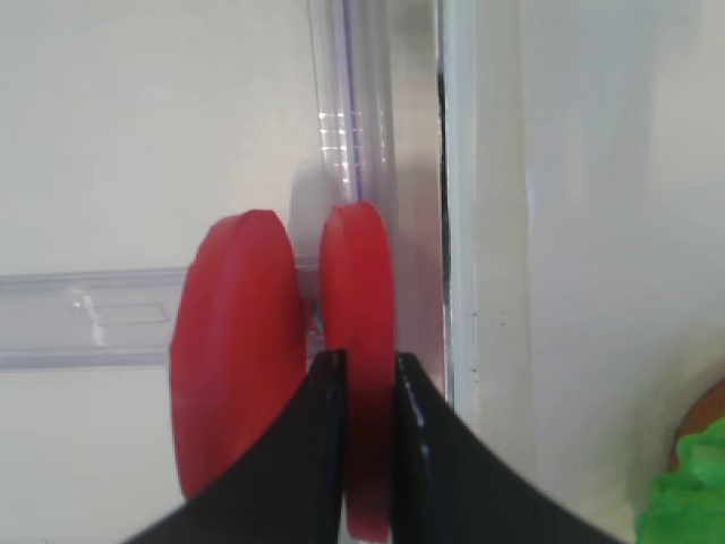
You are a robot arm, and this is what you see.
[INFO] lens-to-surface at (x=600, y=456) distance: 7.6 inches
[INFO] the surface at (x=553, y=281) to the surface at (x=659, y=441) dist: 2.7 inches
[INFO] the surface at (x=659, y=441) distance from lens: 7.4 inches
